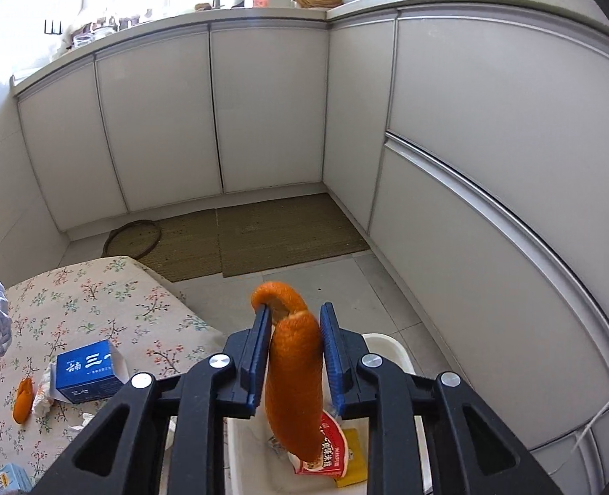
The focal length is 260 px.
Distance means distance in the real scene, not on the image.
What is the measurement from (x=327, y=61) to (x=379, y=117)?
37.1 cm

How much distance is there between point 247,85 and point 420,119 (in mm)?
572

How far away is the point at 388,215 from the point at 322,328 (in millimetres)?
583

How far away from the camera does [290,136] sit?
883mm

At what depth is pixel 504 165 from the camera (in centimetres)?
29.0

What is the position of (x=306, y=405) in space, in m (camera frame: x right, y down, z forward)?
(0.002, 0.068, 0.097)

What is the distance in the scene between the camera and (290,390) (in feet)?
0.310

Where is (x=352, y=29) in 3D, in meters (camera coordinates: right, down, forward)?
(0.146, -0.627, 0.542)

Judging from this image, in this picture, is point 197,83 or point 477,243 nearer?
point 477,243

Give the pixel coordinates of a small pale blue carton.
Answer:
[9, 482]

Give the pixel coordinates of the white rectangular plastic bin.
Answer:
[389,345]

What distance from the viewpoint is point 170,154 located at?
30.60 inches

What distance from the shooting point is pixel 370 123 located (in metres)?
0.620

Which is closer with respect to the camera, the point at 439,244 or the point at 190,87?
the point at 439,244

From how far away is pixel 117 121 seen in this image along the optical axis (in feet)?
2.041

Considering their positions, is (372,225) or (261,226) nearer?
(372,225)

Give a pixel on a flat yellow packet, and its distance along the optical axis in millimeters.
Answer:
(353, 463), 345 millimeters

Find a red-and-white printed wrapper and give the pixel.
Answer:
(326,450)

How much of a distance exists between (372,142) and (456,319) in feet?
1.573

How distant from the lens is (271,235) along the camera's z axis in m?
0.890

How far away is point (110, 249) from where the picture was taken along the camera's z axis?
0.804m
